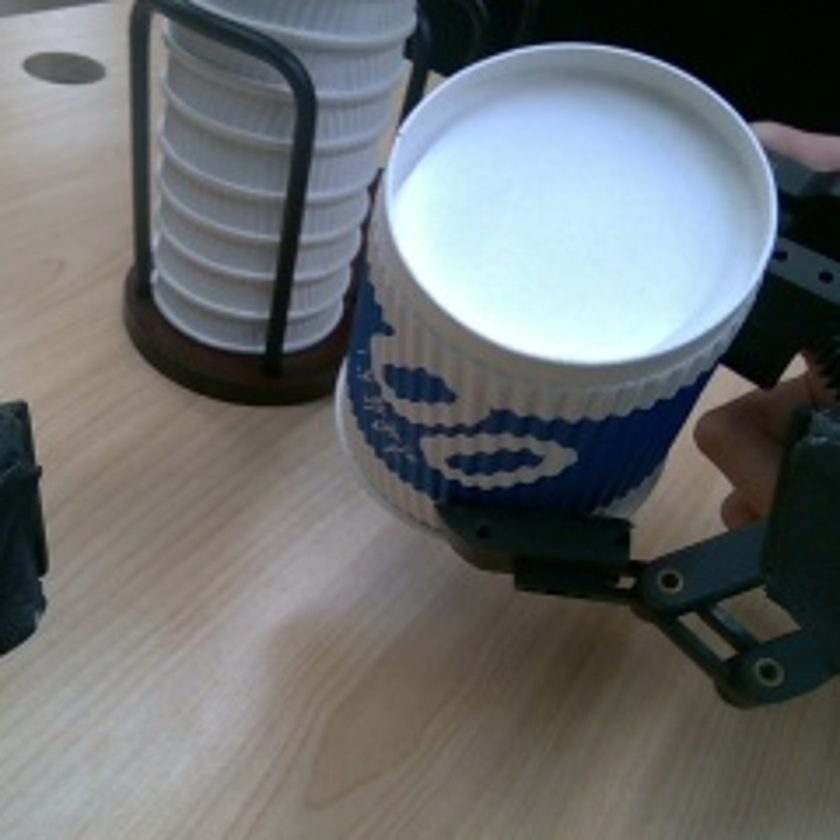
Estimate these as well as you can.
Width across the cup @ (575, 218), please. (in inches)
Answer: Probably around 2.3in.
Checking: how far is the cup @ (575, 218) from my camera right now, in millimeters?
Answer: Looks like 120mm.
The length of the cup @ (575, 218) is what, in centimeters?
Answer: Somewhere around 8.5cm.
